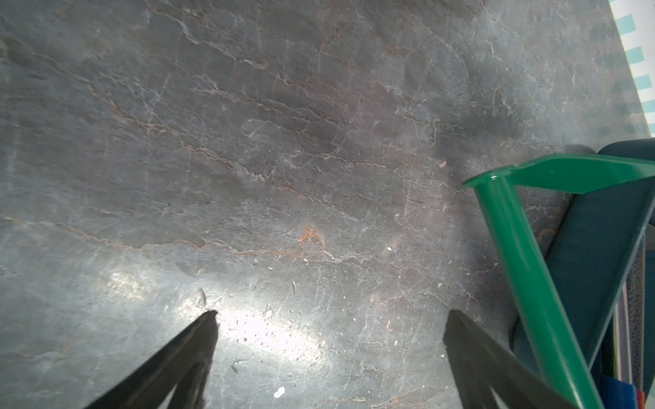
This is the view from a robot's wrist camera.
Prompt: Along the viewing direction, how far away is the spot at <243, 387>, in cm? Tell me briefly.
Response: The spot at <243, 387> sits 15.9 cm from the camera.

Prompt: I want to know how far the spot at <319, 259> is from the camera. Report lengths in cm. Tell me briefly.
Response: The spot at <319, 259> lies at roughly 17.2 cm from the camera.

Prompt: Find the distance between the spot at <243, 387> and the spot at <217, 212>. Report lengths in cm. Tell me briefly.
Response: The estimated distance from the spot at <217, 212> to the spot at <243, 387> is 11.7 cm.

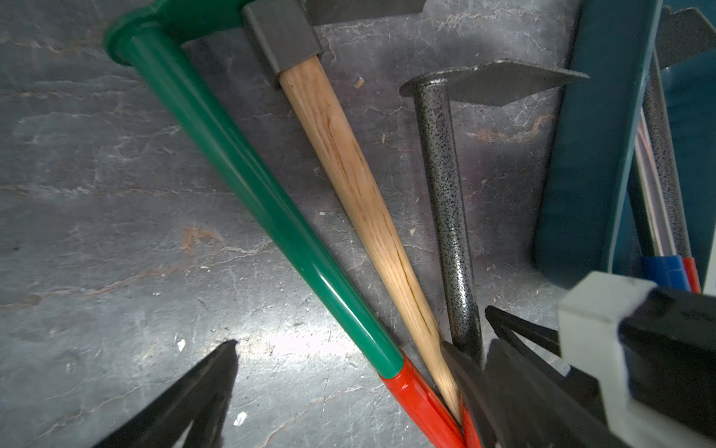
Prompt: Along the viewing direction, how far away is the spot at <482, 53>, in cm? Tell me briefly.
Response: The spot at <482, 53> sits 22.4 cm from the camera.

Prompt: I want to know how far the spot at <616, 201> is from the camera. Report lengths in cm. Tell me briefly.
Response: The spot at <616, 201> lies at roughly 19.7 cm from the camera.

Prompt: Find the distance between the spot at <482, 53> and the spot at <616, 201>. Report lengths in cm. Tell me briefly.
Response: The estimated distance from the spot at <616, 201> to the spot at <482, 53> is 15.8 cm.

